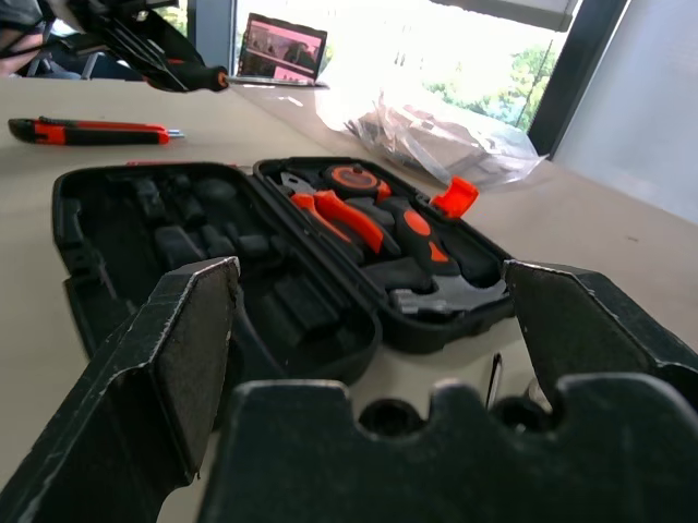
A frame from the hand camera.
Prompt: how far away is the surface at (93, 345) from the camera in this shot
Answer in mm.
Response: About 190 millimeters.

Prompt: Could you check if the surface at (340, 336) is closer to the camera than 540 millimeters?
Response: yes

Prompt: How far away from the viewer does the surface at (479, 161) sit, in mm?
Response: It's 520 millimeters away.

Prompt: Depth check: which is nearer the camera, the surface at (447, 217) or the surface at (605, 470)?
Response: The surface at (605, 470) is nearer the lens.

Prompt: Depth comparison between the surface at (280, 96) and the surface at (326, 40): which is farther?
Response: Farther: the surface at (326, 40)

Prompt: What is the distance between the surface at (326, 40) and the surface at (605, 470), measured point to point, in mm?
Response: I get 1066 millimeters.

